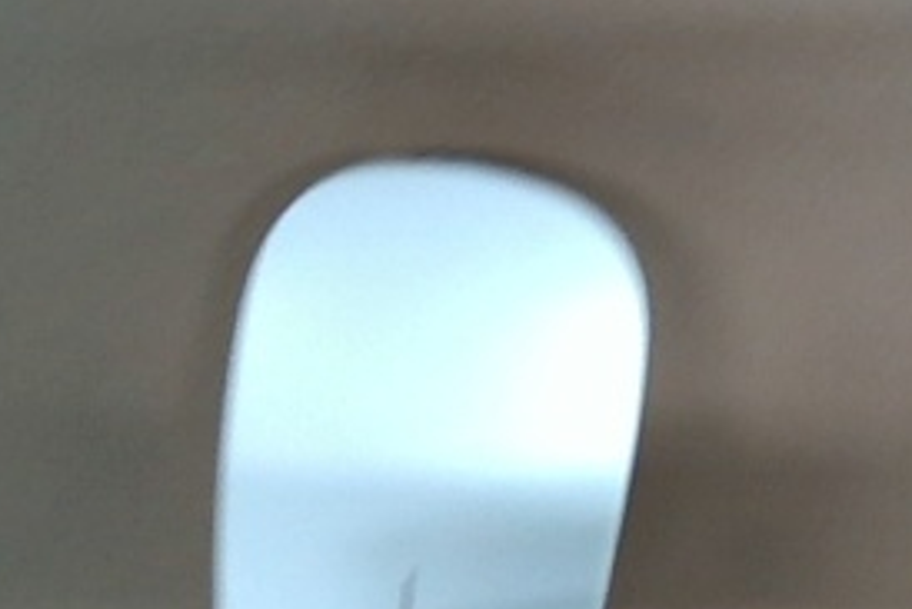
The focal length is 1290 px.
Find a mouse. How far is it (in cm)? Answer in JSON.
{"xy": [434, 387], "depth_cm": 19.5}
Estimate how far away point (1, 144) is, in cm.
19.1
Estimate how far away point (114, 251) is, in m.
0.198
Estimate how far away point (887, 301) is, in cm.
19.9
